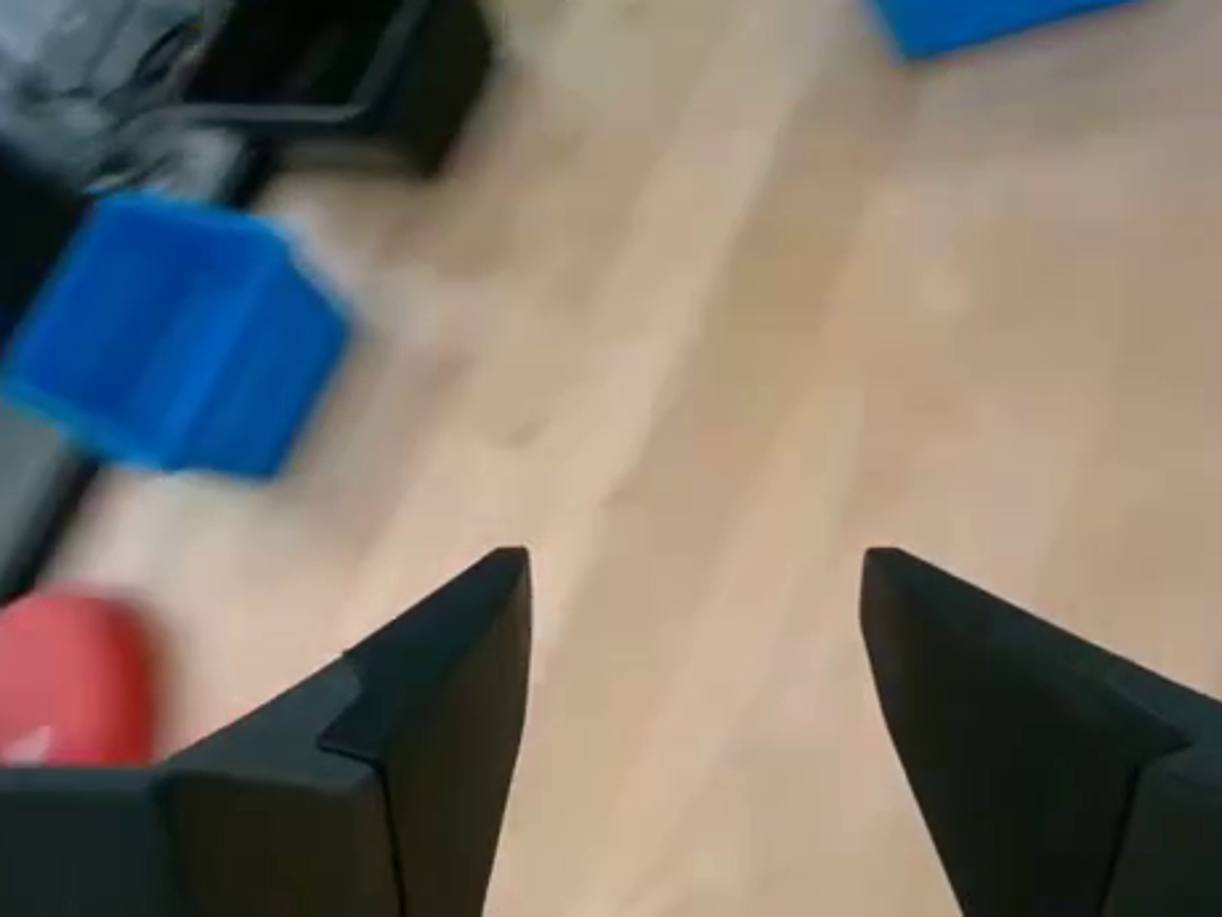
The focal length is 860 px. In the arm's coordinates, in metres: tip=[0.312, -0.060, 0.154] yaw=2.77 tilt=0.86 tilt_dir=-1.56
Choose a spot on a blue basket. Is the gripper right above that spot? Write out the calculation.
Blue basket: pixel (174, 354)
Where the gripper would land: (884, 732)
Error right in the image: about -0.346 m
Error up in the image: about 0.210 m
Image right, in the arm's axes = (cos(yaw), sin(yaw)) = (cos(2.77), sin(2.77)) = (-0.932, 0.363)
Image up, in the arm's axes = (-sin(yaw), cos(yaw)) = (-0.363, -0.932)
Move = error right * image right + error up * image up = -0.346 * (-0.932, 0.363) + 0.210 * (-0.363, -0.932) = (0.246, -0.321) m
Target = tip + move = (0.312, -0.060) + (0.246, -0.321) = (0.558, -0.381) m
Distance to move = sqrt(0.246^2 + (-0.321)^2) = 0.404 m
Lined up (within 0.02 m)? 0.404 >= 0.02, so no
